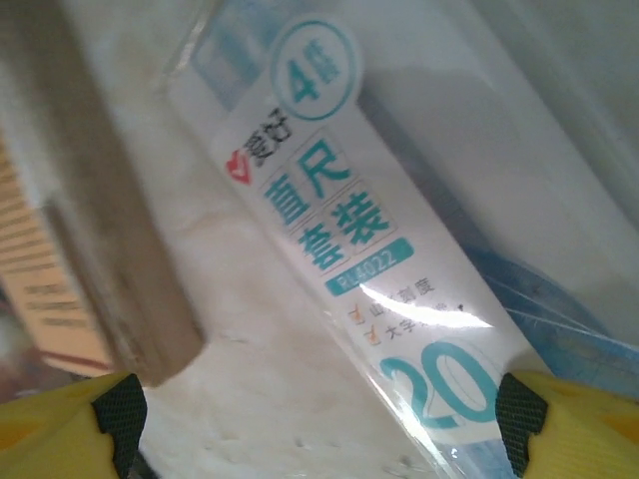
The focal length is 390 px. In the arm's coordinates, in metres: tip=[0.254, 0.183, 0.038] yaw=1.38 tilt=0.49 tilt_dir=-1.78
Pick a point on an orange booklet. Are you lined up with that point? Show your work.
Orange booklet: at (35, 269)
Spot straight below the gripper: (363, 331)
Error right in the image ≈ -0.138 m
Error up in the image ≈ -0.005 m (measured parallel to the ground, though from here the point appears above the landing spot)
Image right, in the arm's axes = (cos(yaw), sin(yaw)) = (cos(1.38), sin(1.38)) = (0.190, 0.982)
Image up, in the arm's axes = (-sin(yaw), cos(yaw)) = (-0.982, 0.190)
Move = error right × image right + error up × image up = -0.138 × (0.190, 0.982) + (-0.005) × (-0.982, 0.190) = (-0.021, -0.136) m
Goal = tip + move = (0.254, 0.183) + (-0.021, -0.136) = (0.233, 0.047) m
Length of the move = √((-0.021)² + (-0.136)²) = 0.138 m
Lined up (within 0.02 m)? 0.138 ≥ 0.02, so no
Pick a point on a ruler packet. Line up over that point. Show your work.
Ruler packet: at (329, 220)
Spot straight below the gripper: (363, 331)
Error right in the image ≈ -0.013 m
Error up in the image ≈ 0.032 m
Image right, in the arm's axes = (cos(yaw), sin(yaw)) = (cos(1.38), sin(1.38)) = (0.190, 0.982)
Image up, in the arm's axes = (-sin(yaw), cos(yaw)) = (-0.982, 0.190)
Move = error right × image right + error up × image up = -0.013 × (0.190, 0.982) + 0.032 × (-0.982, 0.190) = (-0.034, -0.007) m
Goal = tip + move = (0.254, 0.183) + (-0.034, -0.007) = (0.220, 0.176) m
Length of the move = √((-0.034)² + (-0.007)²) = 0.035 m
Lined up already (within 0.02 m)? 0.035 ≥ 0.02, so no
